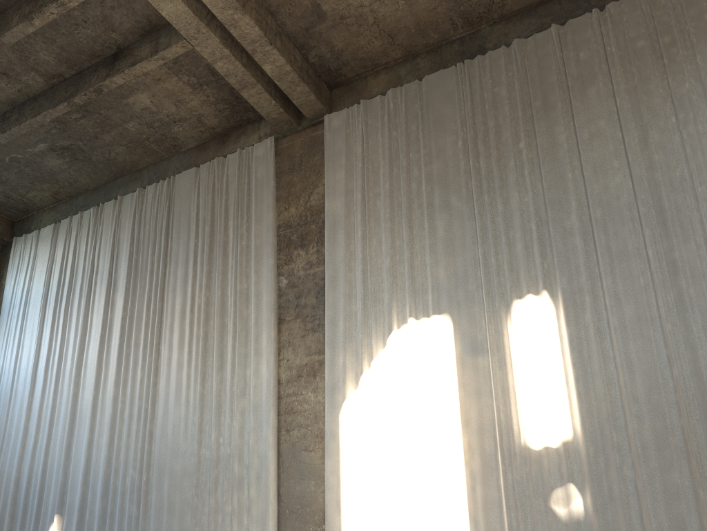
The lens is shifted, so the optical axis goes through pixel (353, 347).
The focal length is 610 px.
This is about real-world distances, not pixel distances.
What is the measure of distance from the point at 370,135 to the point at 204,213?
11.9ft

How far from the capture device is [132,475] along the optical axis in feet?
35.0

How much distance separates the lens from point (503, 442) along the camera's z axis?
7.77 metres

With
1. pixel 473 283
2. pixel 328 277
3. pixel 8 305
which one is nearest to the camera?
pixel 473 283

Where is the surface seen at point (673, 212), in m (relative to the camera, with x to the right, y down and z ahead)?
(4.01, -1.69, 7.61)

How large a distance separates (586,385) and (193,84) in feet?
28.1

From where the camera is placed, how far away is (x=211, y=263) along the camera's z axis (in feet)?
37.0

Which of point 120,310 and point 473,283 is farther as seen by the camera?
point 120,310

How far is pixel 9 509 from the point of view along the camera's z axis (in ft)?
38.9

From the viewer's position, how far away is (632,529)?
22.4ft

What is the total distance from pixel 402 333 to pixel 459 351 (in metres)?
0.96

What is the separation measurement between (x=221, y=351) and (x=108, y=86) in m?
4.87

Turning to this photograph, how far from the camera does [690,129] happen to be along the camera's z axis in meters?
7.77

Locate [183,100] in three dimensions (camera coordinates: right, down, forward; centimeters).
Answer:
(-319, -464, 1141)

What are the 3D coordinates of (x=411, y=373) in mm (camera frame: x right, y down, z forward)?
(828, 369, 8616)

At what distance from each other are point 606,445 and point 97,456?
8.76 meters

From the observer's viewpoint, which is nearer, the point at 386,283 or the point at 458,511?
the point at 458,511

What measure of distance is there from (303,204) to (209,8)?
130 inches

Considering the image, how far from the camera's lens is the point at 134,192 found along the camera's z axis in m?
13.0

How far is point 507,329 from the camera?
27.0 feet

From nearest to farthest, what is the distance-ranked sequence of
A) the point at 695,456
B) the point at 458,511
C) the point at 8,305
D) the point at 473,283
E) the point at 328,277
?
1. the point at 695,456
2. the point at 458,511
3. the point at 473,283
4. the point at 328,277
5. the point at 8,305

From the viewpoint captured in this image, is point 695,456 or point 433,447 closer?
point 695,456

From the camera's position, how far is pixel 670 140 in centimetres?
784
